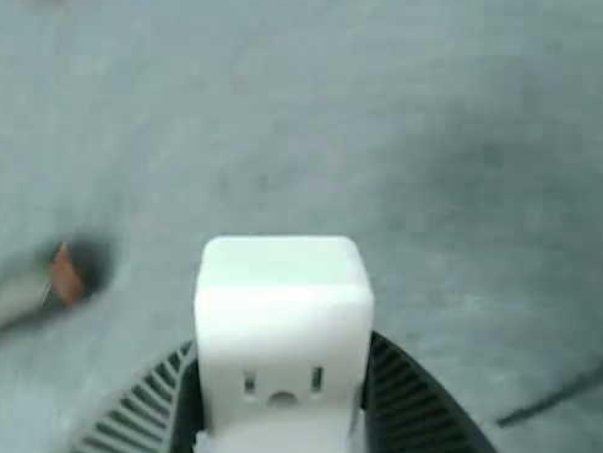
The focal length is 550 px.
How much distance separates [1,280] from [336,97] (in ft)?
0.68

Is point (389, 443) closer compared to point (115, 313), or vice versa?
point (389, 443)

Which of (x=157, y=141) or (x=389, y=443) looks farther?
(x=157, y=141)

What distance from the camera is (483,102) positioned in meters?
0.30

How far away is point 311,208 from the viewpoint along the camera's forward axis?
11.88 inches

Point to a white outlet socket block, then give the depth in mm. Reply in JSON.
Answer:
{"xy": [282, 324], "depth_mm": 100}

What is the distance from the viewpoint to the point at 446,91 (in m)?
0.30

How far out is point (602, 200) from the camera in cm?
28.0

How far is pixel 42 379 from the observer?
0.31 metres

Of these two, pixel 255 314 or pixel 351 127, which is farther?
pixel 351 127

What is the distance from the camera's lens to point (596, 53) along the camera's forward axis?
0.969 ft

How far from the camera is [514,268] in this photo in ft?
0.92

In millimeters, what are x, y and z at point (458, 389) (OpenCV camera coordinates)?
(78, 81, 274)

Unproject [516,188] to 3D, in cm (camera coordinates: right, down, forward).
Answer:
(11.0, -1.9, 28.8)

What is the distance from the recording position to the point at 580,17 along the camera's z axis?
30.1 cm

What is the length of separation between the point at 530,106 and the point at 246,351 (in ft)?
0.81

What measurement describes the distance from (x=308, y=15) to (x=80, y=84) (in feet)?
0.47

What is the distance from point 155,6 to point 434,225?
21.1 centimetres
